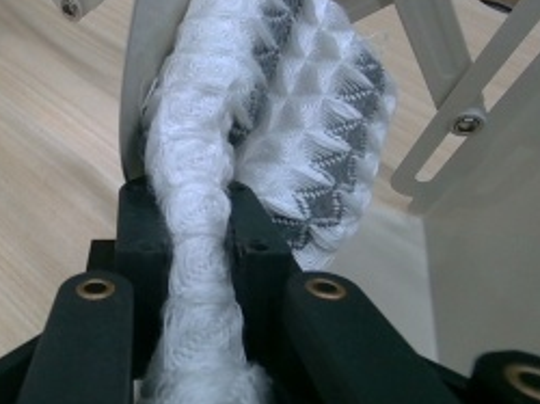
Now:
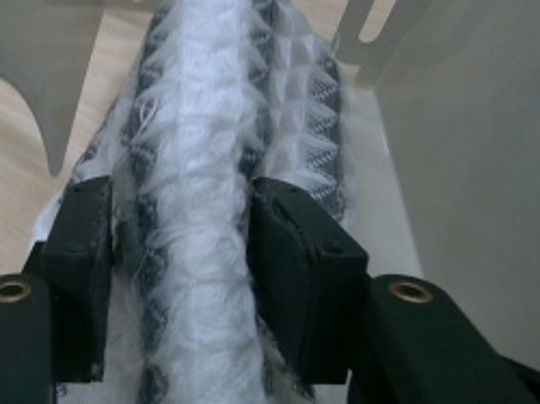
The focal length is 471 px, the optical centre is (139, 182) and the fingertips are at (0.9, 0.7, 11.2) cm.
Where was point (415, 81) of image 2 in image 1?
[459, 220]
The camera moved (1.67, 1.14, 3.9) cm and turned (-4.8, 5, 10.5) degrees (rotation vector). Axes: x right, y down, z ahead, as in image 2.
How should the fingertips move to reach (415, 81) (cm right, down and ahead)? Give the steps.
In image 1: (459, 220)
Lens distortion: small
With the camera's turn undone = (459, 220) rotated by (4.8, -5, -10.5) degrees = (401, 127)
Disparity in y = 127 - 81 = 46 px
Pixels from centre = 127 - 182 = -55 px
Depth = (focal length · move down - pixels from centre · move ahead) / disparity = (471 · 1.14 - (-55) · 3.9) / 46 = (536.94 - (-214.5)) / 46 = 751.44 / 46 = 16.3 cm
Right of the camera ≈ 9.7 cm
Down from the camera ≈ -3.6 cm
Offset = (right, down, depth) - fingertips = (9.7, -3.6, 16.3) - (0.9, 0.7, 11.2) = (8.8, -4.3, 5.1) cm
Is that point where the fingertips would close? no
